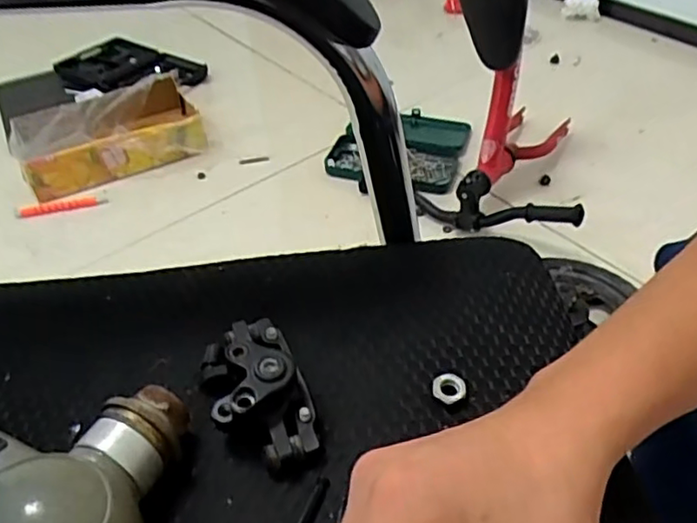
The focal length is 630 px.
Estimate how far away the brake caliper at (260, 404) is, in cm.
31.4
